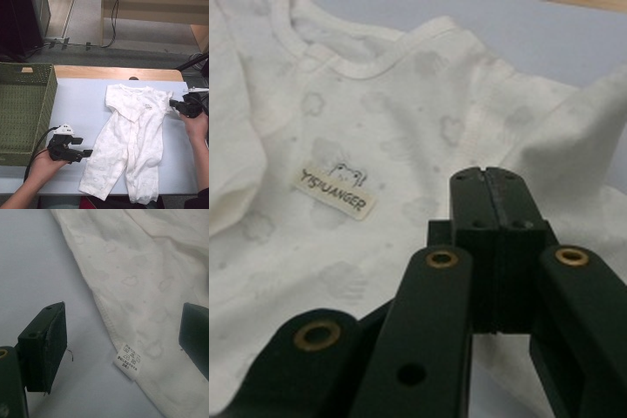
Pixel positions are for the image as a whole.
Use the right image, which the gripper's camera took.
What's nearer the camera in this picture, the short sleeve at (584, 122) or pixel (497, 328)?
Pixel (497, 328)

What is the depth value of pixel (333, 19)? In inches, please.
~9.4 inches

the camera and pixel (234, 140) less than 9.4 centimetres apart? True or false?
False

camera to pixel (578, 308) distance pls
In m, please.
~0.060 metres

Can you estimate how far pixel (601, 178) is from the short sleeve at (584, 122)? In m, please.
~0.030 metres

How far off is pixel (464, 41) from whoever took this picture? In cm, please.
~18.8 centimetres

